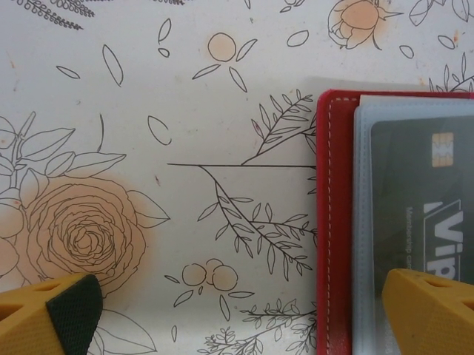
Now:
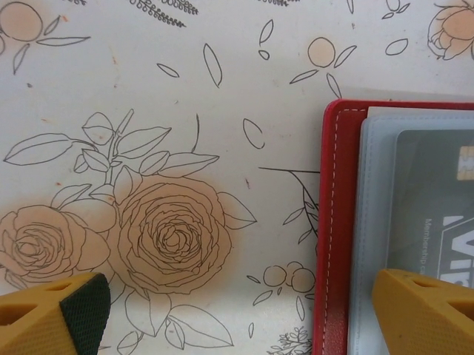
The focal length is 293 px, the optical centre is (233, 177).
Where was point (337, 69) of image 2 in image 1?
[239, 62]
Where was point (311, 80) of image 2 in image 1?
[214, 75]
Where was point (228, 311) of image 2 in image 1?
[148, 314]
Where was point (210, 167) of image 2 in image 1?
[118, 166]
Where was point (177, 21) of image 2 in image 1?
[74, 24]
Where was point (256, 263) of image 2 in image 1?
[173, 262]
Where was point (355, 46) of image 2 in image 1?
[255, 40]
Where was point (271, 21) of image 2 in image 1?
[168, 19]
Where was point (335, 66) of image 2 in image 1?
[237, 59]
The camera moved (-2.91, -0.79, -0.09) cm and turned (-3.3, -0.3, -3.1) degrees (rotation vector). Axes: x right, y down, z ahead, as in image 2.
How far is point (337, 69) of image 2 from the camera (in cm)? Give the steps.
Match in image 1: (239, 62)
Lens distortion: small
With the camera's turn undone = (239, 62) rotated by (3.3, 0.3, 3.1) degrees = (248, 43)
Shift in x = 248 - 337 = -89 px
Pixels from centre = 248 - 233 = 15 px
Depth = (focal length * move right - pixels from centre * move ahead) / shift = (293 * (-2.91) - 15 * (-0.09)) / (-89) = (-852.63 - (-1.35)) / (-89) = -851.28 / (-89) = 9.6 cm
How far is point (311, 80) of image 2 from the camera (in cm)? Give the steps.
Match in image 1: (214, 75)
Lens distortion: small
With the camera's turn undone = (214, 75) rotated by (3.3, 0.3, 3.1) degrees = (221, 55)
Shift in x = 221 - 311 = -90 px
Pixels from centre = 221 - 233 = -12 px
Depth = (focal length * move right - pixels from centre * move ahead) / shift = (293 * (-2.91) - (-12) * (-0.09)) / (-90) = (-852.63 - 1.08) / (-90) = -853.71 / (-90) = 9.5 cm
